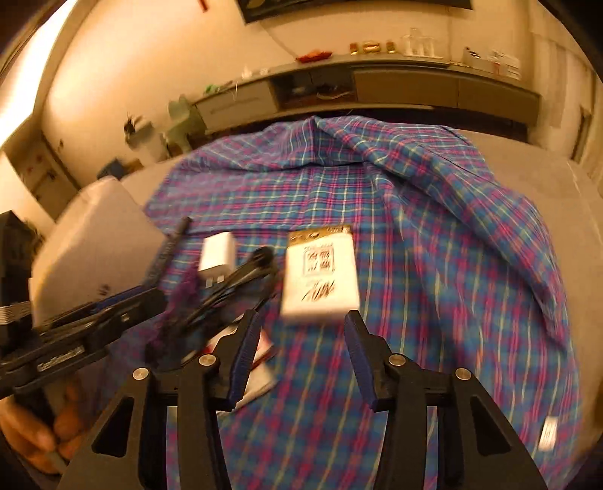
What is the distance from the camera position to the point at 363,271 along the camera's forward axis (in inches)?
7.10

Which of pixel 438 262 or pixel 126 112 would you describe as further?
pixel 126 112

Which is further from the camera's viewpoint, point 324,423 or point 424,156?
point 424,156

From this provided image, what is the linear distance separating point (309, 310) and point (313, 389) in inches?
2.16

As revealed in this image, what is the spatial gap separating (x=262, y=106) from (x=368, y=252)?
1428mm

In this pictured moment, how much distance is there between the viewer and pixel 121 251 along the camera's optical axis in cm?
21.3

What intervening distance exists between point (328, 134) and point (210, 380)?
0.260 metres

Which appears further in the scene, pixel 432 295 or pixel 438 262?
pixel 438 262

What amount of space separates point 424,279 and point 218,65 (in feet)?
6.397

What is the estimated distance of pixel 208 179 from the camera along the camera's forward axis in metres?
0.340

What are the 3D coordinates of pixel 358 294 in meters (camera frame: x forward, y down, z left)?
(0.146, 0.025, -0.037)

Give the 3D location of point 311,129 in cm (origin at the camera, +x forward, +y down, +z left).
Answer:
(24.7, -15.0, -1.2)

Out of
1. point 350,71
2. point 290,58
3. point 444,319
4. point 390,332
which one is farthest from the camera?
point 290,58

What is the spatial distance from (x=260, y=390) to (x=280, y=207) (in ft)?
0.602

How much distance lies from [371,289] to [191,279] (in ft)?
0.515

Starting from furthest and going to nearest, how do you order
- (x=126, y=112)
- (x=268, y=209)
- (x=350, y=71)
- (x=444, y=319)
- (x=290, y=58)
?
1. (x=126, y=112)
2. (x=290, y=58)
3. (x=350, y=71)
4. (x=268, y=209)
5. (x=444, y=319)

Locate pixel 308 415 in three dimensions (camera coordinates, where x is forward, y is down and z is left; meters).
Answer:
(0.126, 0.105, -0.005)

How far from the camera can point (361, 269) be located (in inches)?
7.15

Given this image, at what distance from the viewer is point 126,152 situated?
7.106 ft

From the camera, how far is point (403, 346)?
13.8cm

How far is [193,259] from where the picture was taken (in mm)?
242

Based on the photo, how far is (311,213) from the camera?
0.753ft

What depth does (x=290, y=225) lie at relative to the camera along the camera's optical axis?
8.80 inches
